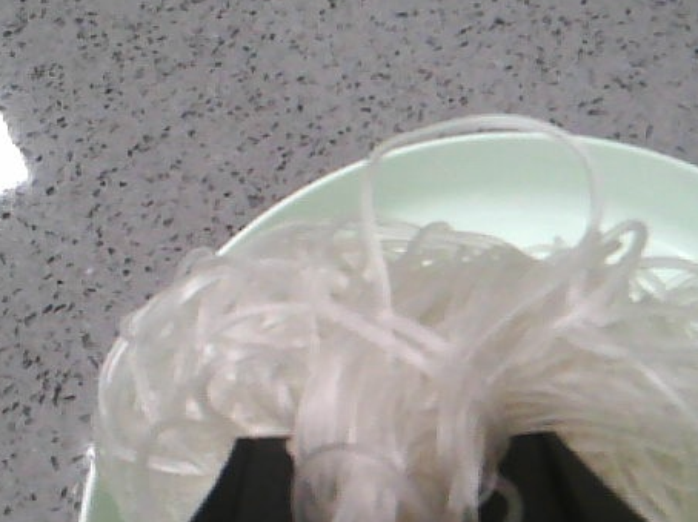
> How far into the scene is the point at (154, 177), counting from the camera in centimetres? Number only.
21.2
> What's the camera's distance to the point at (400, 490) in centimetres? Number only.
9.6
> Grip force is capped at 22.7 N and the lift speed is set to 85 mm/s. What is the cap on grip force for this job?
The grip force is capped at 22.7 N.
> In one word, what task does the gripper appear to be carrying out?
Grasping
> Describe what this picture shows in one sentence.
A dark gripper is at a clump of translucent white noodles on a pale green dish, which sits on a speckled grey surface.
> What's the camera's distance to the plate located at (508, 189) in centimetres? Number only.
19.6
